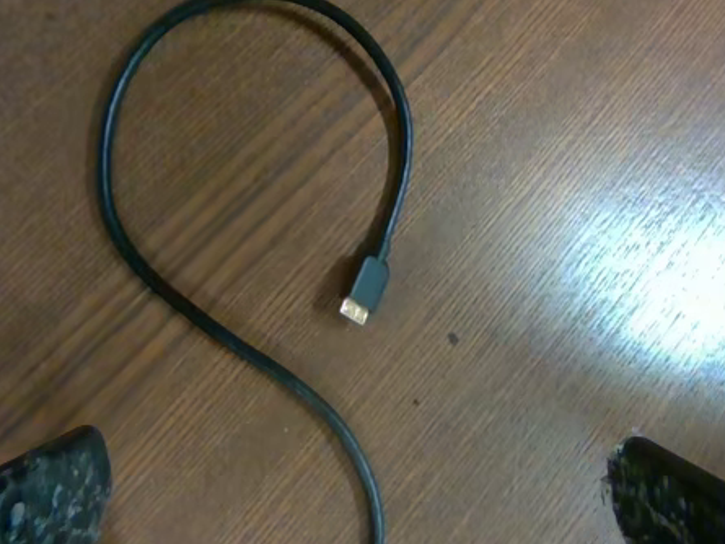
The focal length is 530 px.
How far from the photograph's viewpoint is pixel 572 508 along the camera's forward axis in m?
0.220

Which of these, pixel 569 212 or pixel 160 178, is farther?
pixel 569 212

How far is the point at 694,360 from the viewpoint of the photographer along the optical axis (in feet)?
0.777

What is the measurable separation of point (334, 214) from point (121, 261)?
0.086m

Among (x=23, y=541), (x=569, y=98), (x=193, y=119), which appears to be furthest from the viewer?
(x=569, y=98)

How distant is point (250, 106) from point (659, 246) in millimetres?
194

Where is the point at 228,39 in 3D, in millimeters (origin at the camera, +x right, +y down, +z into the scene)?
(-57, -99, 226)

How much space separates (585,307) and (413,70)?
0.427 ft

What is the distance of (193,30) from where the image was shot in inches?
8.82

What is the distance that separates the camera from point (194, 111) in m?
0.219

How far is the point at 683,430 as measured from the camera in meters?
0.232

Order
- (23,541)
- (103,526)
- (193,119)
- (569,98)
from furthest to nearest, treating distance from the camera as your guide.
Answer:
(569,98) → (193,119) → (103,526) → (23,541)

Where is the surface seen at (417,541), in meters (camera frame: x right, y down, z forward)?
(0.022, 0.107, 0.209)

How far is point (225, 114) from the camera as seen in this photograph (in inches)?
8.69

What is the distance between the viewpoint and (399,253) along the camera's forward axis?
0.224 metres

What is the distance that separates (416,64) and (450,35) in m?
0.023

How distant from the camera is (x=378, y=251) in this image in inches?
8.64

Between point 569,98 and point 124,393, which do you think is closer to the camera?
point 124,393

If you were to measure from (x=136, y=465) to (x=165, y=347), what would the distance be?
0.044m

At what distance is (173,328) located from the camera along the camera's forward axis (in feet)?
0.677

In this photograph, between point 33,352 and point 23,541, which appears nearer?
point 23,541

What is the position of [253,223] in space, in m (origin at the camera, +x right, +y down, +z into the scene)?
(-0.044, -0.019, 0.216)
